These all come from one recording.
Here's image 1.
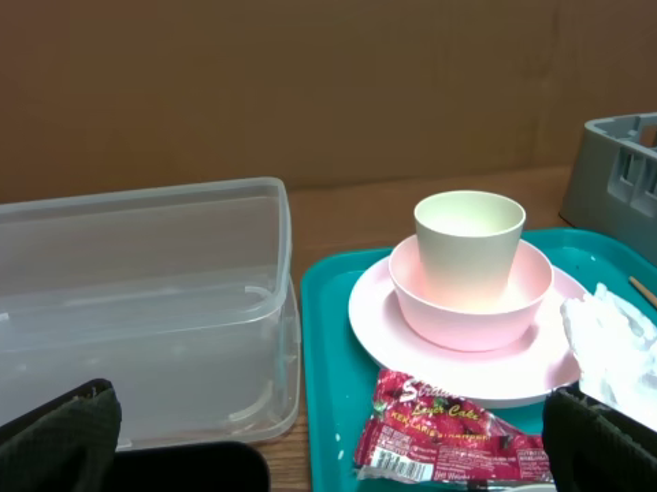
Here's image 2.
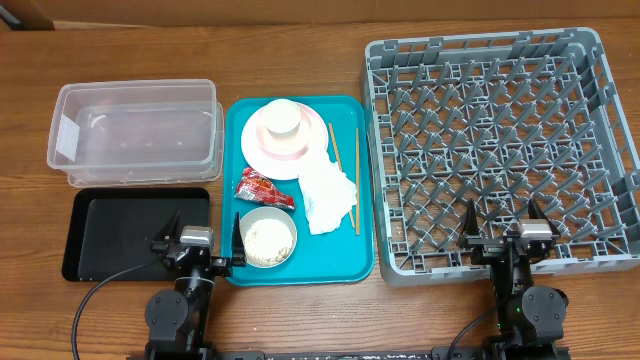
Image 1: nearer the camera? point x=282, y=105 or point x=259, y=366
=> point x=259, y=366
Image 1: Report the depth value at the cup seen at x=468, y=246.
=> 0.291 m
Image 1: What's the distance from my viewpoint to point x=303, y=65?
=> 0.533 m
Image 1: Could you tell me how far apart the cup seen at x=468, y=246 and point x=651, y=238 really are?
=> 0.206 m
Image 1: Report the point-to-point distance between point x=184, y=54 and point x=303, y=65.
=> 0.139 m
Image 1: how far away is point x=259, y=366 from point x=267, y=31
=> 0.410 m
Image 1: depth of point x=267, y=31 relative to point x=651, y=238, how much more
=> 0.137 m
